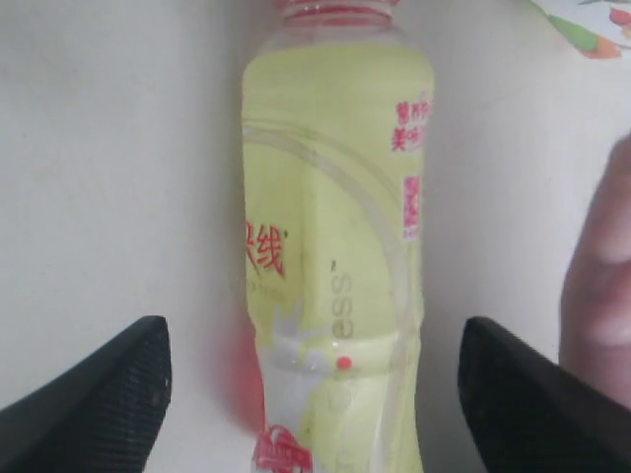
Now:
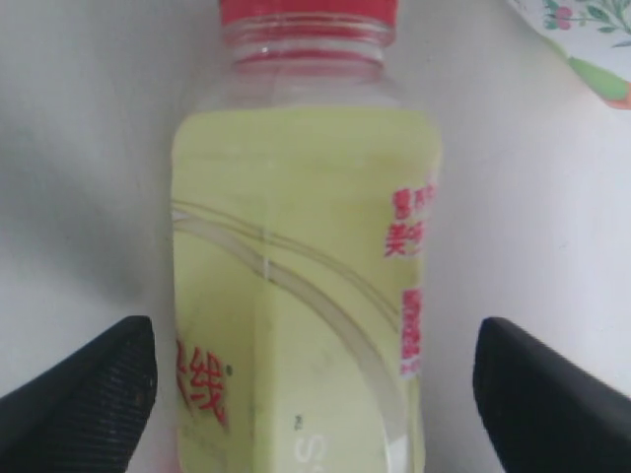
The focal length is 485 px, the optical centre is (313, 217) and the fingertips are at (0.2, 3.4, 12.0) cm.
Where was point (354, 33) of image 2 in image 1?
out of view
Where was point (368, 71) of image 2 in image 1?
[379, 21]
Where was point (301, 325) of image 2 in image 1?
[334, 196]
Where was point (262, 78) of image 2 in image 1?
[305, 28]
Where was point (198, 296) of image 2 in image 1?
[262, 187]
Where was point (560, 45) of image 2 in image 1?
[540, 6]
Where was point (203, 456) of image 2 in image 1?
[267, 300]
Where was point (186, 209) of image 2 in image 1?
[253, 124]
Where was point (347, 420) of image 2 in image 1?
[366, 266]
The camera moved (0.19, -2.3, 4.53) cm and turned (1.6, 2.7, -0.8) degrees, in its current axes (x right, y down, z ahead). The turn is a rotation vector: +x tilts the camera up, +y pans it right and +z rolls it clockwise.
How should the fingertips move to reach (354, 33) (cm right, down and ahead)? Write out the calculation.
In image 1: out of view, so can't triangulate
Estimated depth ≈ 10.3 cm
Right of the camera = (x − centre x) × depth / focal length = (354 − 313) × 10.3 / 485 = 0.9 cm
Down from the camera = (y − centre y) × depth / focal length = (33 − 217) × 10.3 / 485 = -3.9 cm
From the fingertips = (right, down, depth) − fingertips = (0.9, -3.9, 10.3) − (0.2, 3.4, 12.0) = (0.7, -7.3, -1.7) cm
Between the fingers? no
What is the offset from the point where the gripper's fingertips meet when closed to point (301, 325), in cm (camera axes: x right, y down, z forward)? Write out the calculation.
In image 1: (334, 196)
Lens distortion: small
Corrected for the turn = (334, 196) rotated by (-1.6, -2.7, 0.8) degrees = (311, 210)
Disparity in y = 210 − 325 = -115 px
Pixels from centre = 210 − 217 = -7 px
Depth = (focal length × move down − pixels from centre × move ahead) / disparity = (485 × (-2.3) − (-7) × 4.53) / (-115) = (-1115.5 − (-31.71)) / (-115) = -1083.79 / (-115) = 9.4 cm
Right of the camera = (x − centre x) × depth / focal length = (301 − 313) × 9.4 / 485 = -0.2 cm
Down from the camera = (y − centre y) × depth / focal length = (325 − 217) × 9.4 / 485 = 2.1 cm
From the fingertips = (right, down, depth) − fingertips = (-0.2, 2.1, 9.4) − (0.2, 3.4, 12.0) = (-0.4, -1.3, -2.6) cm
Between the fingers? no
